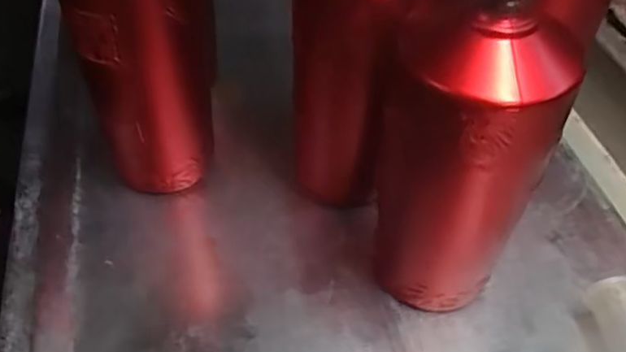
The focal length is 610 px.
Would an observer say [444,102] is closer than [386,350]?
Yes

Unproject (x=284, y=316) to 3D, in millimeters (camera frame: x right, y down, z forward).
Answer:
(-18, 88, 381)

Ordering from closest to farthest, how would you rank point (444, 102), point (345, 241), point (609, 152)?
point (444, 102) → point (345, 241) → point (609, 152)

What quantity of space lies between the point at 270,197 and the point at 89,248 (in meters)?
0.13

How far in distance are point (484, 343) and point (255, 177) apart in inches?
8.04

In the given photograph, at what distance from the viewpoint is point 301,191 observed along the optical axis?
460mm

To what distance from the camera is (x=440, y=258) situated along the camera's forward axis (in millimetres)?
342

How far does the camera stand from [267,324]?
0.38 meters

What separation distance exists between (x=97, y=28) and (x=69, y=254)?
15.7cm

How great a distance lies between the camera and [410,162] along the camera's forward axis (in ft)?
1.07

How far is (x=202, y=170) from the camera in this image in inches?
17.57

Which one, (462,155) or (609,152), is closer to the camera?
(462,155)

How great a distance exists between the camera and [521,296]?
394 mm

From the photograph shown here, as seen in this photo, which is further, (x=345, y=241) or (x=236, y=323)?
(x=345, y=241)

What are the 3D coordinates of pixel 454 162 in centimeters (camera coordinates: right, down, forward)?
(6.6, -0.7, 28.6)

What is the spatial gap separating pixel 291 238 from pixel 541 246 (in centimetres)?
17.1

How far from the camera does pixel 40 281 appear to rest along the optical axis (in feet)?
1.24

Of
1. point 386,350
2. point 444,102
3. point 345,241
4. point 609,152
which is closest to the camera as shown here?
point 444,102

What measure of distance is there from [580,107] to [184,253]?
0.36 meters

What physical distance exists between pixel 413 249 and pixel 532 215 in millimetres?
126

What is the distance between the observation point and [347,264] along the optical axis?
0.41 meters

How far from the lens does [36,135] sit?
0.47m

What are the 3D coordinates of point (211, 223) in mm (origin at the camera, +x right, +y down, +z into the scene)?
(-72, 34, 429)
